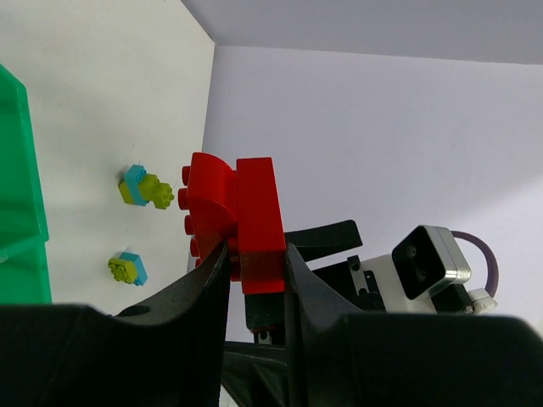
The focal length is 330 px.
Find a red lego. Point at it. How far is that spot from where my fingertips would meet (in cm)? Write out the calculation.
Where the fingertips would meet: pixel (257, 245), depth ≈ 14.9 cm
Red lego: pixel (232, 205), depth ≈ 14.2 cm
Forward = object depth − fingertip depth = 14.2 − 14.9 = -0.7 cm
Right of the fingertips ≈ -1.0 cm
Down from the fingertips ≈ -1.8 cm
Distance = √(forward² + right² + down²) = √((-0.7)² + (-1.0)² + (-1.8)²) = 2.2 cm
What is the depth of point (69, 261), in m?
0.460
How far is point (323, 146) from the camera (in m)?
0.829
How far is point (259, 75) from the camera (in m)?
0.845
